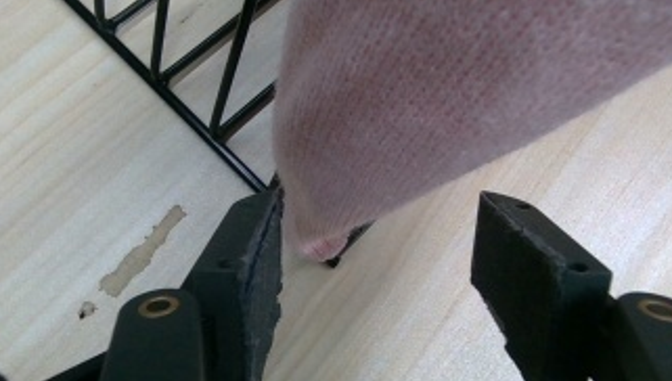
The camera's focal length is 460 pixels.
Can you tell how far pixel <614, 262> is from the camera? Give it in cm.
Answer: That's 17.6 centimeters.
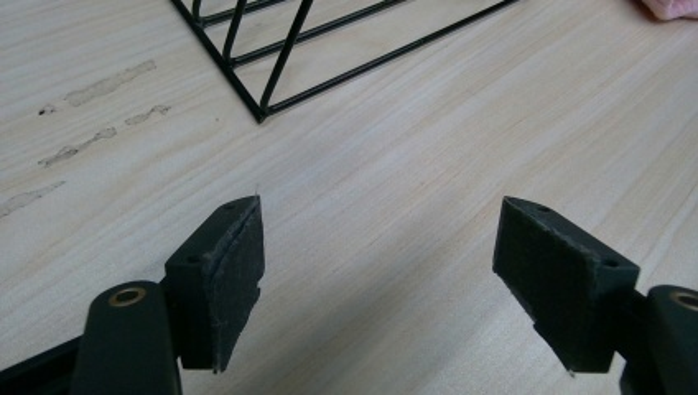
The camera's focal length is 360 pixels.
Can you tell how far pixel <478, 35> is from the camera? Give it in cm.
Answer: That's 20.4 centimeters.
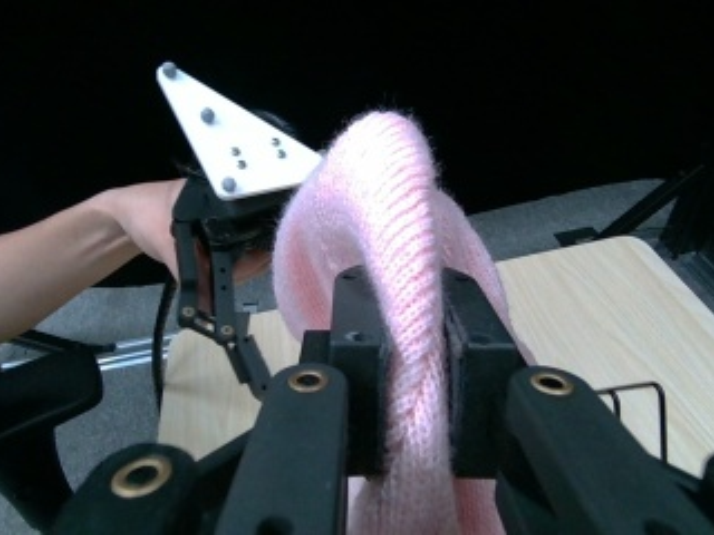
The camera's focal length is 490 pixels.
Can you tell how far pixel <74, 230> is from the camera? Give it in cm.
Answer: That's 36.6 centimeters.
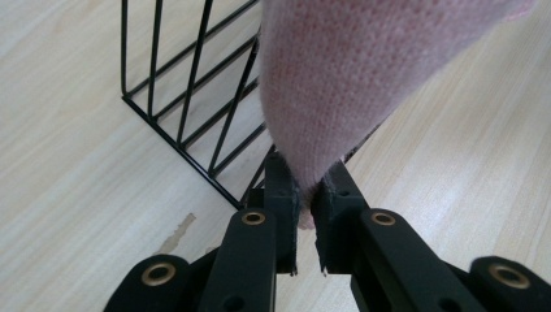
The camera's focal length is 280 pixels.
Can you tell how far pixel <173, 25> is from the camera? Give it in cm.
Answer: That's 25.4 centimeters.
